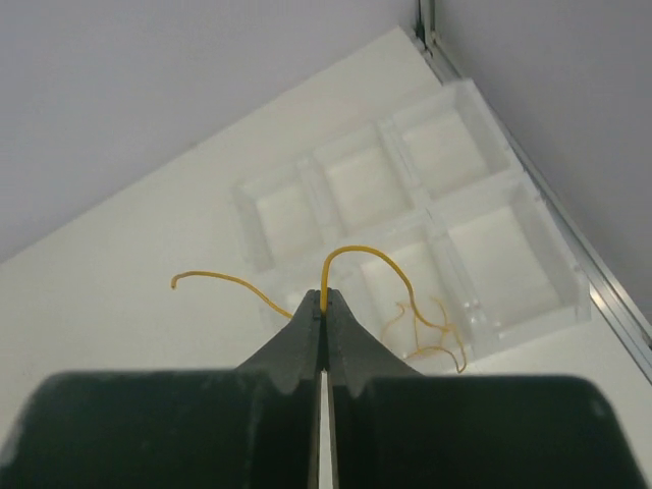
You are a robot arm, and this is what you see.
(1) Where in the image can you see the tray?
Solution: x=387, y=133
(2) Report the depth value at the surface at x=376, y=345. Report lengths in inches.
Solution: 4 inches
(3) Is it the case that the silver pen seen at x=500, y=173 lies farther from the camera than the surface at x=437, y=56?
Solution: No silver pen in view, so I can't say.
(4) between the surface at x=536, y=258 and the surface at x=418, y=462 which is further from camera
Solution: The surface at x=536, y=258
